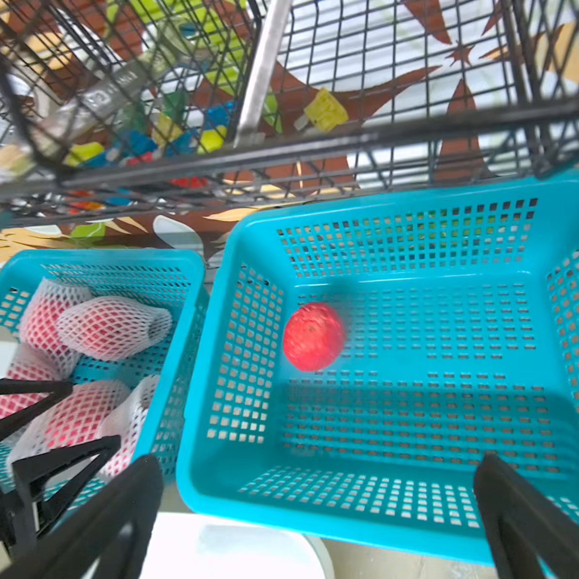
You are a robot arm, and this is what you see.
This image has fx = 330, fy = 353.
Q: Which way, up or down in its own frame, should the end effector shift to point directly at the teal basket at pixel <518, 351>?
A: down
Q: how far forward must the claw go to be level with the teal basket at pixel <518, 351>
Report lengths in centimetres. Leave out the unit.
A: 19.9
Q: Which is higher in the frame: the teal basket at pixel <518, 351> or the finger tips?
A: the teal basket at pixel <518, 351>
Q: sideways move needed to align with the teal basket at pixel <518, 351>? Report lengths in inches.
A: right by 7.7
